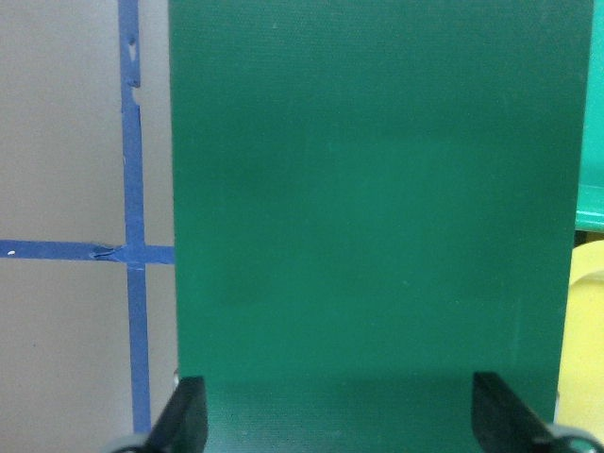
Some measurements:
need distance pixel (x=8, y=30) to pixel (x=115, y=302)
(Unit: inches)
6.0
Report the depth value at pixel (x=115, y=302). (Unit: inches)
9.6
More than 3 inches between the camera and pixel (x=508, y=172)?
Yes.
Find the depth of pixel (x=8, y=30). (Unit: inches)
8.8
Give me the range from the camera to pixel (x=408, y=188). (Unit: inches)
6.3
